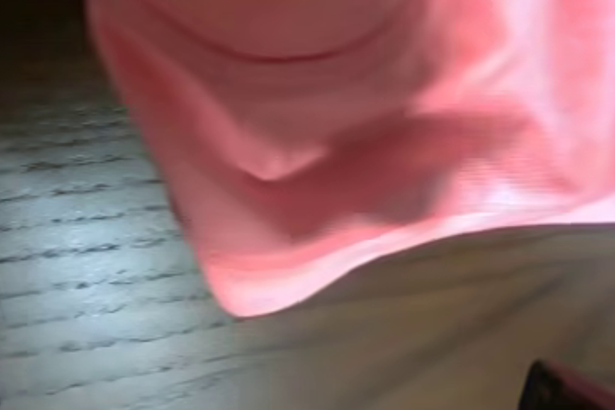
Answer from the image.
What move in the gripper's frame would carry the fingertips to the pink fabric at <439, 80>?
Right 1.5 inches, up 1.7 inches and forward 1.6 inches
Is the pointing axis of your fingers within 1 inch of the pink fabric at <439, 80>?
No
